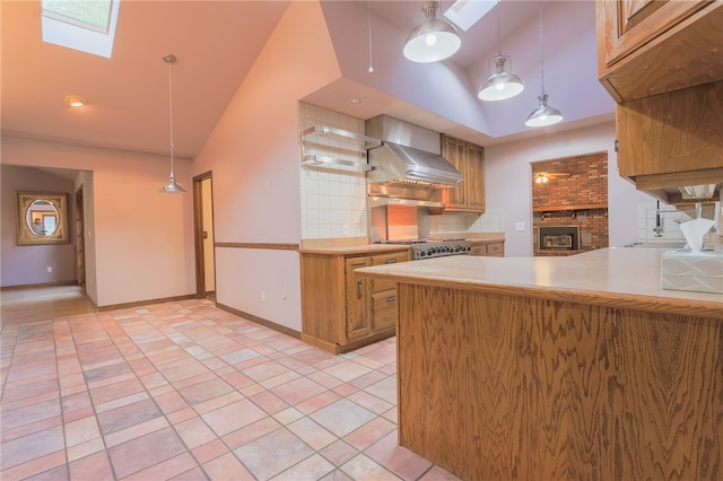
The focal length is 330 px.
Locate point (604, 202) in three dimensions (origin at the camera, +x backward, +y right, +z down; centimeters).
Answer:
(-753, 553, -86)

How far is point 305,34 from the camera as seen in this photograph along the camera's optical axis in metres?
3.09

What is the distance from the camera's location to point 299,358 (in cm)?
293

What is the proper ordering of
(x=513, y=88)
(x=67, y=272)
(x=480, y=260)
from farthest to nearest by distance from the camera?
(x=67, y=272), (x=513, y=88), (x=480, y=260)

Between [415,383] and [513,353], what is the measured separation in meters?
0.53

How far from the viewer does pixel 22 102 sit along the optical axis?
11.9 feet

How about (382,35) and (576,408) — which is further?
(382,35)

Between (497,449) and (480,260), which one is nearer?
(497,449)

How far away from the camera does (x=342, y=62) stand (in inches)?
112

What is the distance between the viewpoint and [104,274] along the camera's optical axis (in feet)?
16.0

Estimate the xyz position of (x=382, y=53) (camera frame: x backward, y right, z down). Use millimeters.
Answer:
(-3244, 205, -1831)

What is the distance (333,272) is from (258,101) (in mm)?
2297

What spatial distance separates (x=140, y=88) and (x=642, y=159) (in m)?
4.65

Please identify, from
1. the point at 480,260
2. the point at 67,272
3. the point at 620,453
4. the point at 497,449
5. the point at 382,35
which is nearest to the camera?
the point at 620,453

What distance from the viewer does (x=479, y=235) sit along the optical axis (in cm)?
561

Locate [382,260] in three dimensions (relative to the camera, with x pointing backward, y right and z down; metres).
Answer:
(-3.28, 0.21, 0.20)

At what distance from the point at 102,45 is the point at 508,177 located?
17.7ft

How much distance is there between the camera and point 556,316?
3.83ft

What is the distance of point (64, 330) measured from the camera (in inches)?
155

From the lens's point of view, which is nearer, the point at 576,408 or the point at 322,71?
the point at 576,408

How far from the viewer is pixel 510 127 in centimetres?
472

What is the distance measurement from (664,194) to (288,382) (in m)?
2.93

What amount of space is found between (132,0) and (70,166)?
9.24ft
